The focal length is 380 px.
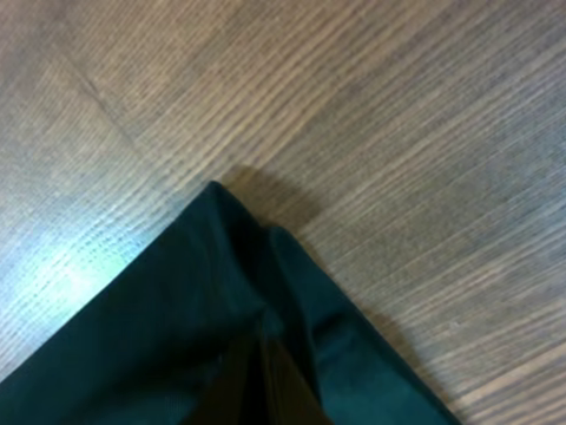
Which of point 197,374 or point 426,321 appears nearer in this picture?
point 426,321

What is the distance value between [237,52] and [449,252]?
10.9 centimetres

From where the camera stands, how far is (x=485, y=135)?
0.136 m

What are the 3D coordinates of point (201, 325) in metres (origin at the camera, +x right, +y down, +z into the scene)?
(-0.037, 0.050, 0.168)

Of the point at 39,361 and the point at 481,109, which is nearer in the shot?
the point at 481,109

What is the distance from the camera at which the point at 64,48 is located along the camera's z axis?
0.513 feet

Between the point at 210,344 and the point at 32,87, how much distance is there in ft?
0.459

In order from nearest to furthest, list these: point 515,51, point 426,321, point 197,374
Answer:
1. point 515,51
2. point 426,321
3. point 197,374

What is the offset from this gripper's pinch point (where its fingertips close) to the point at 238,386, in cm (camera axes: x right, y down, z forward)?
(-0.1, -0.4, -2.9)

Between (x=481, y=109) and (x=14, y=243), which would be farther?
(x=14, y=243)

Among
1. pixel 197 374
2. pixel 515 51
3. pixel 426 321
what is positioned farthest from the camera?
pixel 197 374

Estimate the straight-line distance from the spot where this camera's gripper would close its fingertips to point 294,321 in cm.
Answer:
6.3

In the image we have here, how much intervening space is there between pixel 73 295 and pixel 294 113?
0.136 meters

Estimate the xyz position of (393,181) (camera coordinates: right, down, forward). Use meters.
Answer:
(0.040, -0.011, 0.144)

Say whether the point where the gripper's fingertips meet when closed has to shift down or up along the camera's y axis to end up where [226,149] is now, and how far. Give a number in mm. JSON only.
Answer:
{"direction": "up", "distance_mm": 60}

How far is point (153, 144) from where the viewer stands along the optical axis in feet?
0.516

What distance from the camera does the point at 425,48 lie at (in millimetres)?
134

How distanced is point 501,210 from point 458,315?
1.66 inches

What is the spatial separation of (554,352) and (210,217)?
0.138 metres

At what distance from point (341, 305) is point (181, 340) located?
76 millimetres

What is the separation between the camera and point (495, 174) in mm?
137

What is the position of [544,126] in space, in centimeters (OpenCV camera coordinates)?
(8.6, -2.8, 13.2)

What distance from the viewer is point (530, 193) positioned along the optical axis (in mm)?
137

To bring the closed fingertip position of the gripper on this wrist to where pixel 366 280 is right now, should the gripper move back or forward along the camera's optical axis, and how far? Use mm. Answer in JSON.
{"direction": "forward", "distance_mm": 58}

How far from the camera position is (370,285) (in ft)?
0.500

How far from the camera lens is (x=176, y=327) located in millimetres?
172

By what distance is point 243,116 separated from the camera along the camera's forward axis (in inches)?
5.85
